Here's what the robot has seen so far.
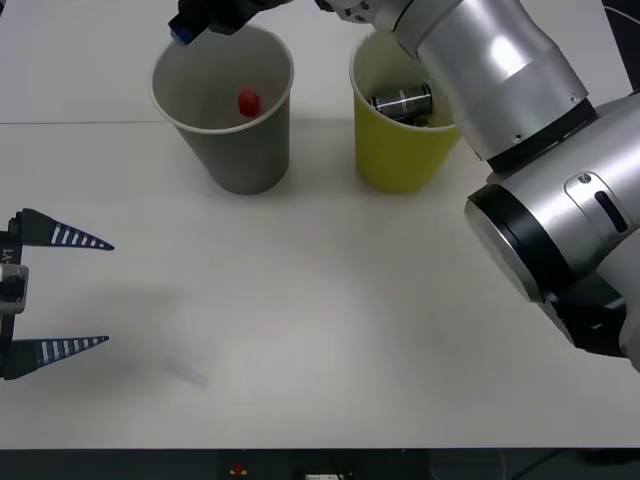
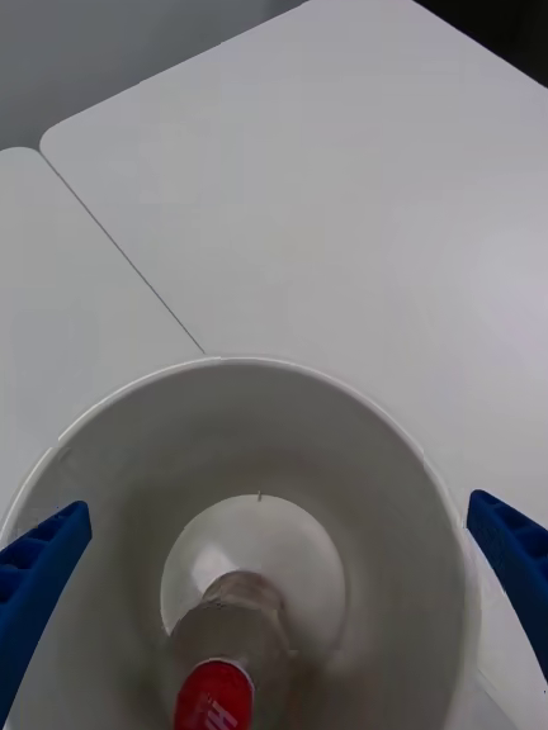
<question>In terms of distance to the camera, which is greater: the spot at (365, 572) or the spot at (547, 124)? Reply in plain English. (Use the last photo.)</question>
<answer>From the camera's viewpoint, the farther of the spot at (365, 572) and the spot at (547, 124) is the spot at (547, 124).</answer>
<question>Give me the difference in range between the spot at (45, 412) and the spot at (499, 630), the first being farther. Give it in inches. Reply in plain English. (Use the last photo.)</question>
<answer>How much farther the spot at (45, 412) is than the spot at (499, 630) from the camera: 3.1 in.</answer>
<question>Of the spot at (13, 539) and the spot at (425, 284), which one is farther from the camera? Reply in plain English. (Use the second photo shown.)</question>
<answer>Checking the spot at (425, 284) against the spot at (13, 539), the farther from the camera turns out to be the spot at (425, 284).</answer>
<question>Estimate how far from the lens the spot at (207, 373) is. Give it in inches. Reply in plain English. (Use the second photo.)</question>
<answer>The spot at (207, 373) sits 9.9 in from the camera.</answer>
